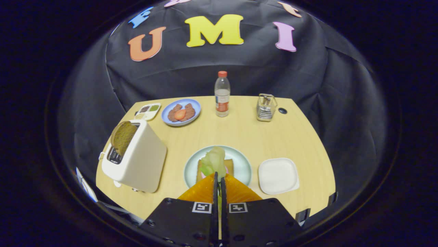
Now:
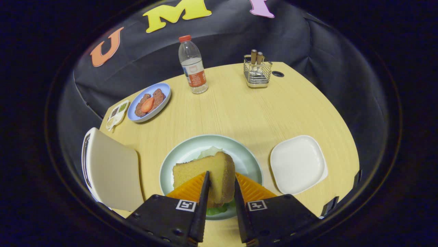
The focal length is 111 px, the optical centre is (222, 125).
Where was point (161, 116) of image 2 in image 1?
[190, 126]
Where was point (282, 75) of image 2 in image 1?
[286, 112]
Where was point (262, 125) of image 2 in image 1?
[259, 147]
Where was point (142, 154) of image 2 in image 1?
[170, 150]
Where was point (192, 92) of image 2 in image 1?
[216, 114]
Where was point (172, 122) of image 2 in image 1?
[199, 133]
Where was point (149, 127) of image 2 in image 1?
[179, 131]
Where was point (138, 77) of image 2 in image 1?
[171, 86]
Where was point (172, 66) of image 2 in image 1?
[203, 86]
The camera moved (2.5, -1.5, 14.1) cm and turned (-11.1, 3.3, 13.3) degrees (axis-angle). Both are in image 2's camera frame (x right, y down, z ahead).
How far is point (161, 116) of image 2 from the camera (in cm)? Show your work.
In image 1: (190, 126)
Lens distortion: too large to triangulate
Depth ≈ 31.7 cm
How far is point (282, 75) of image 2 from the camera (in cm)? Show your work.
In image 1: (286, 112)
Lens distortion: too large to triangulate
Depth ≈ 38.3 cm
